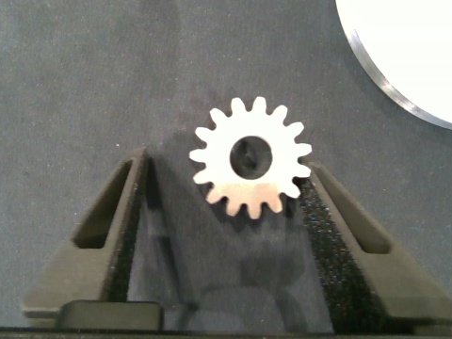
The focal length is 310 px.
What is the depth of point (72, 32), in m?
0.125
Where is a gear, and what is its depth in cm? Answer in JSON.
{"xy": [257, 191], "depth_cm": 10.3}
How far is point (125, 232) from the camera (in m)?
0.084
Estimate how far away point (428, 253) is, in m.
0.138
